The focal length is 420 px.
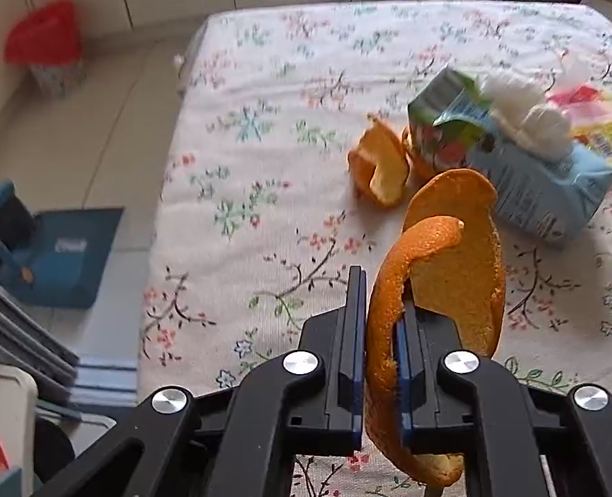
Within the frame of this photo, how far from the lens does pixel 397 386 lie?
9.2cm

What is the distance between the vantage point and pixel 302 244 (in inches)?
9.48

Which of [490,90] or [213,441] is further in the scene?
[490,90]

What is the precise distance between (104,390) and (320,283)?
57.8 cm

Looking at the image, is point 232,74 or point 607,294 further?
point 232,74

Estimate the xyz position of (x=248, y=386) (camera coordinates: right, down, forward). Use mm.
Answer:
(-12, 27, 79)

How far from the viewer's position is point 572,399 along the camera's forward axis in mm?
65

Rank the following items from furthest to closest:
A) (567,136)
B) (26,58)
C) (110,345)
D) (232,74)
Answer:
1. (26,58)
2. (110,345)
3. (232,74)
4. (567,136)

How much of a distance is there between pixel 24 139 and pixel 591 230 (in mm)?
1323

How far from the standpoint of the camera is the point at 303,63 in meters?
0.343

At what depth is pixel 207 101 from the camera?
0.320m

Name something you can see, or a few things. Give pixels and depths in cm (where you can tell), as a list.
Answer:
- floral-clothed table [263, 111]: 31.1 cm
- red bag [47, 46]: 96.8 cm
- blue dustpan [59, 256]: 69.3 cm
- curled orange peel [442, 267]
- crushed blue carton [510, 165]: 21.0 cm

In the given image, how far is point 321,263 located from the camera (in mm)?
232

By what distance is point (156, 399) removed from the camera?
0.248 ft

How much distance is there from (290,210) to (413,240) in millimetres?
150

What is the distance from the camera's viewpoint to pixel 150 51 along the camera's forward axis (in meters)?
1.207

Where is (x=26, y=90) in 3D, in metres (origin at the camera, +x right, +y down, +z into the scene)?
(-0.947, -0.455, 1.103)

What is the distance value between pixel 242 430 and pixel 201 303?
0.160 m
